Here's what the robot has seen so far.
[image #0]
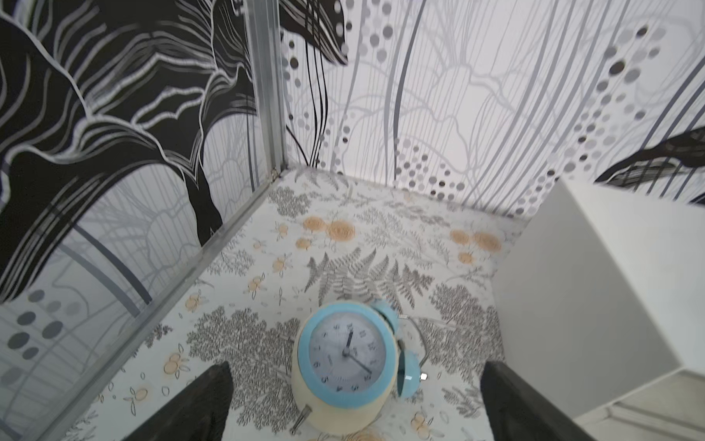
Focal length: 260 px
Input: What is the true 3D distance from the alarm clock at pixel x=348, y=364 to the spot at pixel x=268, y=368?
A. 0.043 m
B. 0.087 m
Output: B.
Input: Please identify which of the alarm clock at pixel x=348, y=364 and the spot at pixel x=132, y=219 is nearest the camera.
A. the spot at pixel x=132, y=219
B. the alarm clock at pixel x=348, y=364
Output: B.
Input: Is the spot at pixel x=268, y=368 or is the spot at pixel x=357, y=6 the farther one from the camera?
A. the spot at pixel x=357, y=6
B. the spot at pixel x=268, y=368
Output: A.
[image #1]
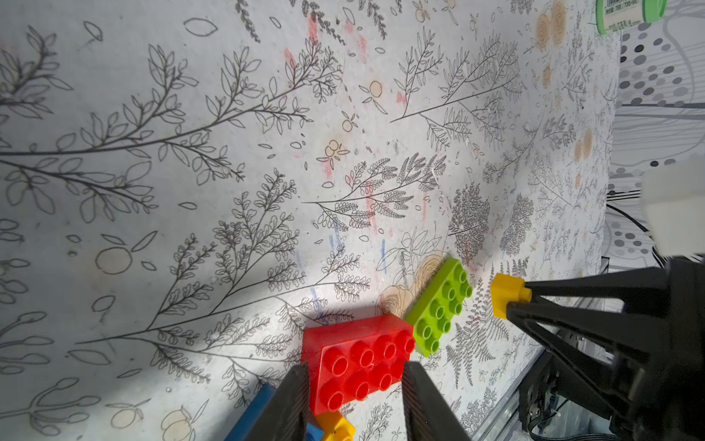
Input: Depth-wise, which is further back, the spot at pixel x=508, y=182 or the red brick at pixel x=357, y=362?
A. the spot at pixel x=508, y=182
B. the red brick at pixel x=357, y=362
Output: A.
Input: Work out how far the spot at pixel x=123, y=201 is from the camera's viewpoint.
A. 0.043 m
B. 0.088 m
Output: B.
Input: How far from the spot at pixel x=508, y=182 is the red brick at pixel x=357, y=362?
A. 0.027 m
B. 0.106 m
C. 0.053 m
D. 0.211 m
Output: D.
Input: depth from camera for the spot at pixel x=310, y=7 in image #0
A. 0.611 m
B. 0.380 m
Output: B.
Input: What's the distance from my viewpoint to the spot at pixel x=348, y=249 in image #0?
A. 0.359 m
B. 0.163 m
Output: A.
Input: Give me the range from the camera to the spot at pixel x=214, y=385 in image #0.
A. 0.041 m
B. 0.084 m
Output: B.
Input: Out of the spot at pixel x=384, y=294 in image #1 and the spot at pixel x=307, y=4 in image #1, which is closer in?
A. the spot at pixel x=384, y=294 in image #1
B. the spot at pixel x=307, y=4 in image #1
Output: B.
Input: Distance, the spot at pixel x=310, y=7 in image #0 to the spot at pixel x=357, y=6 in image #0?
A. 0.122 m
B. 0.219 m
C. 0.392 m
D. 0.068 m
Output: D.
